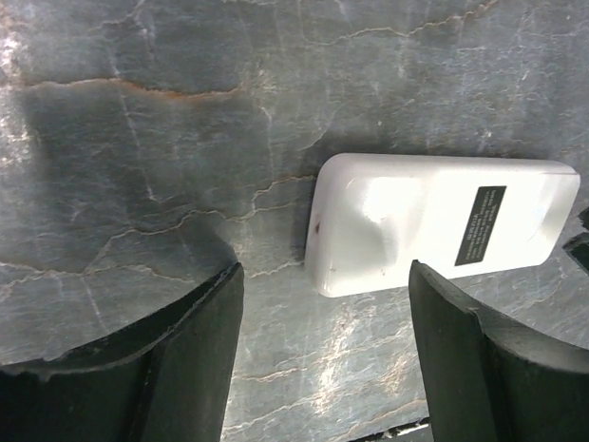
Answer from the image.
nearer the camera? the spot at pixel (26,62) or the spot at pixel (384,104)
Reply in plain English.
Answer:
That would be the spot at pixel (26,62).
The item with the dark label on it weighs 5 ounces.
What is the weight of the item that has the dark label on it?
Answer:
5 ounces
The spot at pixel (283,331) or the spot at pixel (443,306): which one is nearer the camera? Reply in plain English.
Answer:
Pretty sure it's the spot at pixel (443,306).
What depth would a depth sensor at the camera report for the spot at pixel (228,124)? Reply in plain English.
Answer:
Estimated at 5.1 inches.
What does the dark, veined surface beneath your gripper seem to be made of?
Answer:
It seems to be made of stone, or a material patterned to look like stone.
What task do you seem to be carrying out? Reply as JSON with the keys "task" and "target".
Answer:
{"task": "reaching to grasp or having just released an object", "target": "glossy white block-shaped object"}
What's the camera depth reading for the spot at (441,221)? Reply in plain English.
Answer:
It's about 6.1 inches away.
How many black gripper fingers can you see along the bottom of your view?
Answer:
There are two black gripper fingers in view.
